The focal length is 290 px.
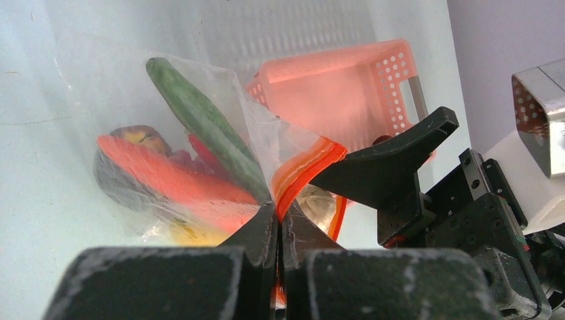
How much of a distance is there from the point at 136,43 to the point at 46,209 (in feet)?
0.685

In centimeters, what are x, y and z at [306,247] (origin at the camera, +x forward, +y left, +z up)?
(7.9, -0.6, -2.4)

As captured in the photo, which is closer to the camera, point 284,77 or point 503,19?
point 284,77

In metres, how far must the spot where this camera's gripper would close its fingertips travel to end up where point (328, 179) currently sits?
0.084

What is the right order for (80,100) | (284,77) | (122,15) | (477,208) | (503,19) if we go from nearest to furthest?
(477,208)
(80,100)
(122,15)
(284,77)
(503,19)

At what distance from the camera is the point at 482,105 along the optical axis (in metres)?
0.735

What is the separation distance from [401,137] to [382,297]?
0.202 m

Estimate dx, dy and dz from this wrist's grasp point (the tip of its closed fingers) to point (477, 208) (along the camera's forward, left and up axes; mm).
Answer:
(-2, -102, -6)

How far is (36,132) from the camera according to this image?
0.955 ft

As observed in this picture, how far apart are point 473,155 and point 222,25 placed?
0.356 meters

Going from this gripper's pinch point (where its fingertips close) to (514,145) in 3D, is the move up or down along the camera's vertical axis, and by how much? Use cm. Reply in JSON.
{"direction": "up", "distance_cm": 2.8}

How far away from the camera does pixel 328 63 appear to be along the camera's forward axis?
0.444 meters

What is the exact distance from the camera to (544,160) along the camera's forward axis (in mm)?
136

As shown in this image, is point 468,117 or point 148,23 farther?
point 468,117

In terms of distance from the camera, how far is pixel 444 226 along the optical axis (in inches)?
6.45

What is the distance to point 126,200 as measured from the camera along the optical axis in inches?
12.57

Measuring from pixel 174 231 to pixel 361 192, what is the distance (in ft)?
0.743

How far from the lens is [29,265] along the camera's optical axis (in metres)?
0.281

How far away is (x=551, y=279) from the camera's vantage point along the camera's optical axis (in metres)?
0.164

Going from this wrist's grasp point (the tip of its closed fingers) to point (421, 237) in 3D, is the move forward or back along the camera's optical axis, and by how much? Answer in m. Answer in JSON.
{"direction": "forward", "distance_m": 0.047}

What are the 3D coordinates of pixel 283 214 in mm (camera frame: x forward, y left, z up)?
(109, 0, -20)

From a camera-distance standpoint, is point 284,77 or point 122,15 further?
point 284,77

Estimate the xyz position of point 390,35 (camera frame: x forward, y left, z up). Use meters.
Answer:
(0.582, -0.217, 0.255)

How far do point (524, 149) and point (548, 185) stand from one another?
0.024 m

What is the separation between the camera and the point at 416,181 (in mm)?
213

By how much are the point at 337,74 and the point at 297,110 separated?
11.1 centimetres

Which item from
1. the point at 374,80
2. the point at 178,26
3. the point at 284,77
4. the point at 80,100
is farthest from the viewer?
the point at 374,80
